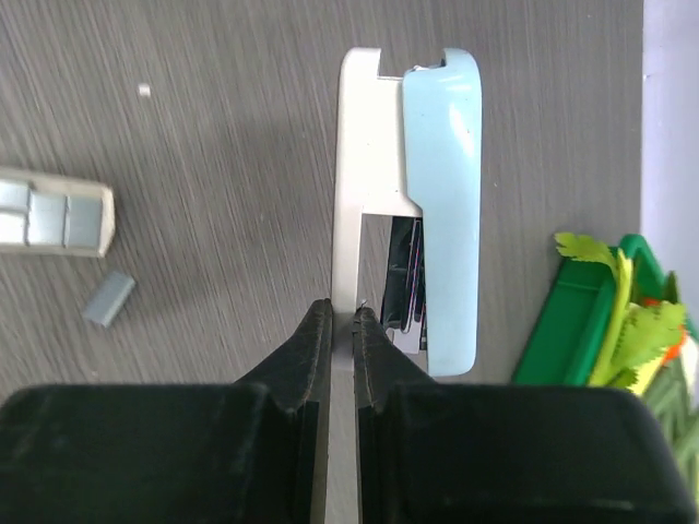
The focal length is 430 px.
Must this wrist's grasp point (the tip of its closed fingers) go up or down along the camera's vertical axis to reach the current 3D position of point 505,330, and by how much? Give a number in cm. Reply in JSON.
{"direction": "down", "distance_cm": 4.3}

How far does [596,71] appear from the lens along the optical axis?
41.2cm

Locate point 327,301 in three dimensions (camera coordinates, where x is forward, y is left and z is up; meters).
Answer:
(0.145, 0.008, -0.014)

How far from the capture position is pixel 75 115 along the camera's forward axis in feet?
0.602

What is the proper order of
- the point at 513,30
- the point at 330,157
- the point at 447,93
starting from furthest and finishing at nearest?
the point at 513,30
the point at 330,157
the point at 447,93

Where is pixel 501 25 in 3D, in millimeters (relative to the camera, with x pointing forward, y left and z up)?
(327, -116, 182)

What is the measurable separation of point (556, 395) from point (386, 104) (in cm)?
9.4

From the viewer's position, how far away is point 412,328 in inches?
5.62

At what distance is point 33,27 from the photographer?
0.172 meters

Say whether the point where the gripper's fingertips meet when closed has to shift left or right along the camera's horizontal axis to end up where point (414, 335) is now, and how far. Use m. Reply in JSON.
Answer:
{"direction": "right", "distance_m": 0.024}

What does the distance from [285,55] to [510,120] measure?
20.1cm

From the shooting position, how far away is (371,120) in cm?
11.3

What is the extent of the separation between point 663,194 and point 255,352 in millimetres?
519

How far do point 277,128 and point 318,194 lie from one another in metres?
0.044

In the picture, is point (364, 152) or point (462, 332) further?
point (462, 332)

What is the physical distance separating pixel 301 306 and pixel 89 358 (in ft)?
0.370

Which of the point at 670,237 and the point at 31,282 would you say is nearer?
the point at 31,282

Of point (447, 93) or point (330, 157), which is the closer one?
point (447, 93)

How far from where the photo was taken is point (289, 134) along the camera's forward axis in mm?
240

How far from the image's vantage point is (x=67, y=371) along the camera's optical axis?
0.194m

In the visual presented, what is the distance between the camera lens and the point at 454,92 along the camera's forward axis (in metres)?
0.107

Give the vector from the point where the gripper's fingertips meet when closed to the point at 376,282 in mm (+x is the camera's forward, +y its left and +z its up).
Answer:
(140, -20, 4)

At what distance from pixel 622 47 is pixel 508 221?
244mm

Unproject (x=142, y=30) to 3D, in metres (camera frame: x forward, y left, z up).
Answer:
(0.193, 0.095, 0.106)

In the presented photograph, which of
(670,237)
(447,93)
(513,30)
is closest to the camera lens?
(447,93)

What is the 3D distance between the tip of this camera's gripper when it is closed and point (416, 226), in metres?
0.042

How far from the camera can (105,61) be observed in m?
0.187
